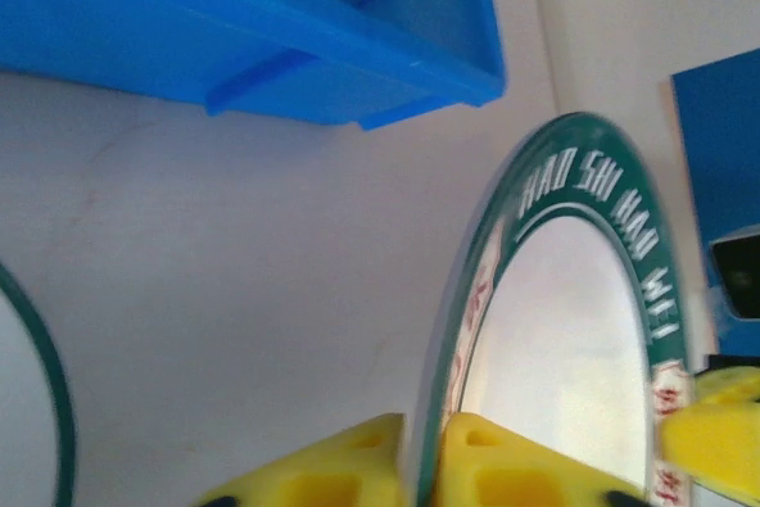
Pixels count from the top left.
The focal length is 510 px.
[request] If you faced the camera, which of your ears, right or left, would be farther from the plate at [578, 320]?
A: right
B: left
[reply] A: right
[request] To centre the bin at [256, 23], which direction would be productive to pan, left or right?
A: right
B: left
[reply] B: left
